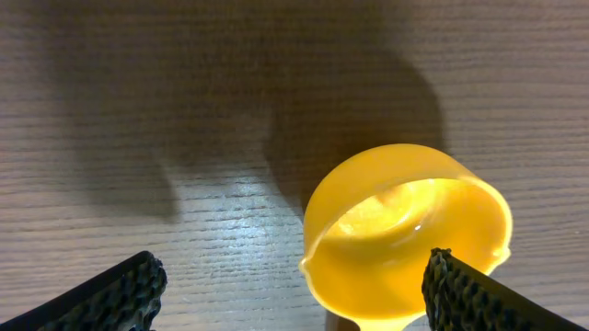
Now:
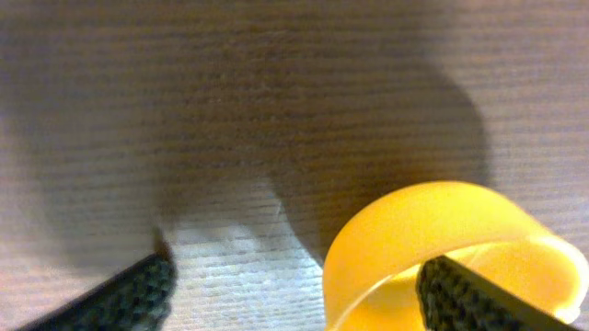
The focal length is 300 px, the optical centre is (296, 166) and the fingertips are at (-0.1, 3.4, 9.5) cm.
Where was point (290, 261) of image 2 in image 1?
[277, 218]
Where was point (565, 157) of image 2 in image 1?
[511, 131]
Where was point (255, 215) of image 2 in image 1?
[248, 175]
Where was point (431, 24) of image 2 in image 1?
[390, 17]
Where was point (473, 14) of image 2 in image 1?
[424, 9]
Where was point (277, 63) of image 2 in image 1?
[267, 48]
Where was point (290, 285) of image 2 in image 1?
[278, 240]
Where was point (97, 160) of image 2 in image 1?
[120, 124]
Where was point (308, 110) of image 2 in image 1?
[292, 86]
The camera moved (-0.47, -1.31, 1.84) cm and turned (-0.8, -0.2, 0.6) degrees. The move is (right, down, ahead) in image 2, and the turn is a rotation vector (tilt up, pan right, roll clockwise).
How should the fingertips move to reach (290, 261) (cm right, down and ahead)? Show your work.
In image 1: (277, 218)
Lens distortion: small
Without the rotation = (277, 218) rotated by (0.8, 0.2, -0.6) degrees = (279, 214)
Disparity in y = 214 - 261 = -47 px
Pixels from centre = 214 - 166 = 48 px
Depth = (focal length * move down - pixels from centre * move ahead) / disparity = (300 * (-1.31) - 48 * 1.84) / (-47) = (-393 - 88.32) / (-47) = -481.32 / (-47) = 10.2 cm
Right of the camera = (x - centre x) * depth / focal length = (290 - 296) * 10.2 / 300 = -0.2 cm
Down from the camera = (y - centre y) * depth / focal length = (261 - 166) * 10.2 / 300 = 3.2 cm
From the fingertips = (right, down, depth) - fingertips = (-0.2, 3.2, 10.2) - (-0.1, 3.4, 9.5) = (-0.1, -0.2, 0.7) cm
Is that point where the fingertips would close? maybe
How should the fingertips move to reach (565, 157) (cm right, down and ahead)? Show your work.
In image 1: (511, 131)
Lens distortion: small
Without the rotation = (511, 131) rotated by (0.8, 0.2, -0.6) degrees = (513, 124)
Disparity in x = 513 - 565 = -52 px
Pixels from centre = 513 - 296 = 217 px
Depth = (focal length * move right - pixels from centre * move ahead) / disparity = (300 * (-0.47) - 217 * 1.84) / (-52) = (-141 - 399.28) / (-52) = -540.28 / (-52) = 10.4 cm
Right of the camera ≈ 9.5 cm
Down from the camera ≈ -0.3 cm
From the fingertips = (right, down, depth) - fingertips = (9.5, -0.3, 10.4) - (-0.1, 3.4, 9.5) = (9.6, -3.7, 0.9) cm
Is that point where the fingertips would close? no
